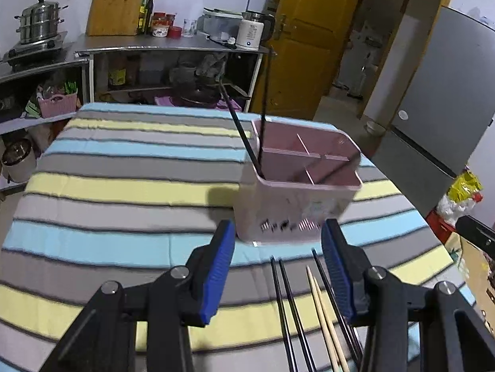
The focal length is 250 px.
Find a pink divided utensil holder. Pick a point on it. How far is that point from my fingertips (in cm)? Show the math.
Where the fingertips would meet: pixel (276, 226), depth ≈ 13.1 cm
Pink divided utensil holder: pixel (310, 184), depth ≈ 27.9 cm
Forward = object depth − fingertip depth = 27.9 − 13.1 = 14.8 cm
Right of the fingertips ≈ 3.9 cm
Down from the fingertips ≈ -0.9 cm
Total distance = √(forward² + right² + down²) = √(14.8² + 3.9² + (-0.9)²) = 15.3 cm
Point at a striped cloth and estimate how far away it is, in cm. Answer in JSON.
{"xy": [133, 187], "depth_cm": 32.1}
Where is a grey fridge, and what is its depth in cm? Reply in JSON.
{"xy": [458, 87], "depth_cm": 92.0}
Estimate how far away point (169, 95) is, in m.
1.441
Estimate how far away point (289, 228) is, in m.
0.322
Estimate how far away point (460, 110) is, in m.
0.942
